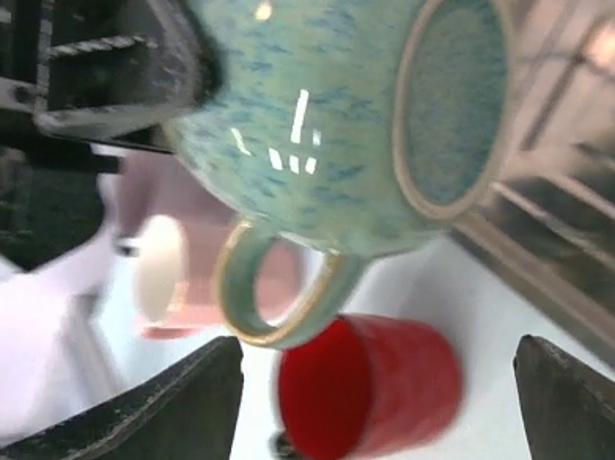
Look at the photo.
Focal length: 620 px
Quick one: left or right to line the gripper up with the red mug at (353, 413)?
left
If the gripper were moved 4.9 cm forward, would its fingertips stop short of the red mug at (353, 413)? True or false?
true
